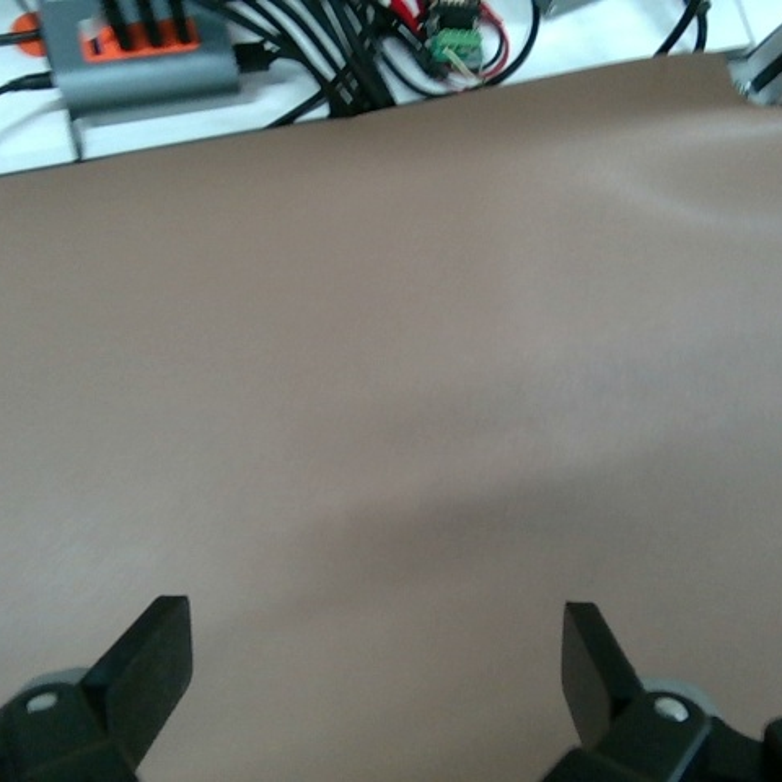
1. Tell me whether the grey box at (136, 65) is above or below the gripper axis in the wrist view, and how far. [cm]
Looks like 22.4 cm up.
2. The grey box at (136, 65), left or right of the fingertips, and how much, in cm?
From here, 14.1 cm to the left.
